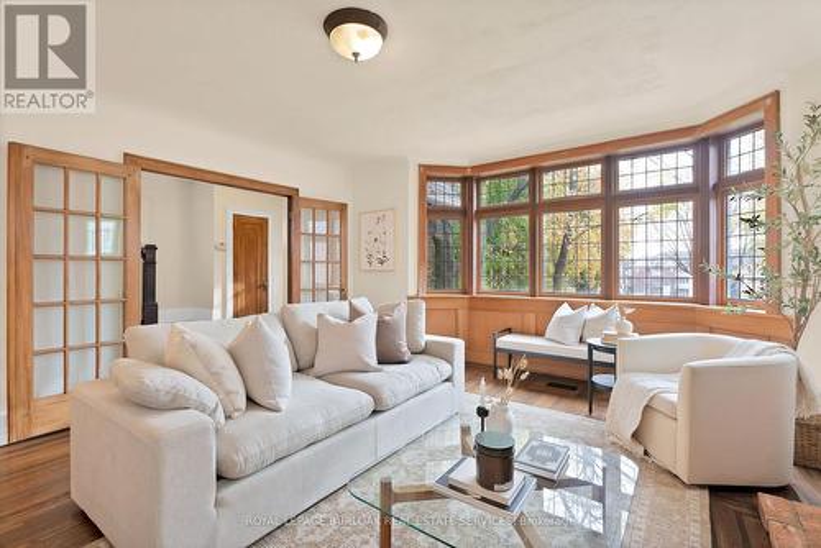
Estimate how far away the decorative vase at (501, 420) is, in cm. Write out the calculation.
Endpoints: (500, 402), (500, 432)
Real span ~ 13.6 cm
Span in the image = 432 - 402 = 30 px
Focal length ~ 390 px
Depth = focal length * real span / span in the image = 390 * 13.6 / 30 = 176.8 cm
